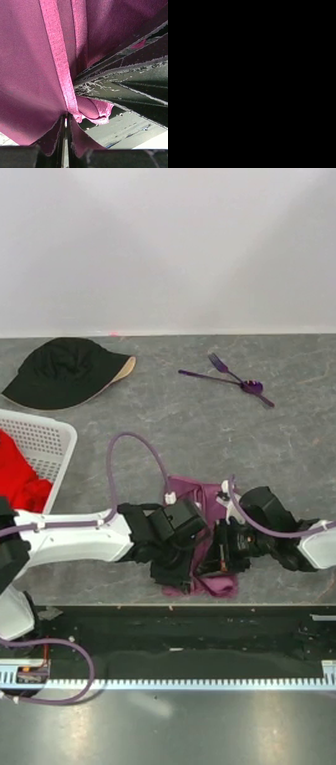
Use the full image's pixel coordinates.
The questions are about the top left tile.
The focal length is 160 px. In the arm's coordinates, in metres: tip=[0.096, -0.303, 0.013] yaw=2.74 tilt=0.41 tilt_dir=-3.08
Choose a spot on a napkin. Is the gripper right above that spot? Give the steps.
Napkin: pixel (8, 69)
Spot straight below the gripper: (63, 114)
Error right in the image ≈ -0.037 m
Error up in the image ≈ 0.057 m
Image right, in the arm's axes = (cos(yaw), sin(yaw)) = (cos(2.74), sin(2.74)) = (-0.920, 0.391)
Image up, in the arm's axes = (-sin(yaw), cos(yaw)) = (-0.391, -0.920)
Move = error right × image right + error up × image up = -0.037 × (-0.920, 0.391) + 0.057 × (-0.391, -0.920) = (0.012, -0.067) m
Goal = tip + move = (0.096, -0.303) + (0.012, -0.067) = (0.108, -0.370) m
Length of the move = √(0.012² + (-0.067)²) = 0.068 m
Lined up (within 0.02 m)? 0.068 ≥ 0.02, so no
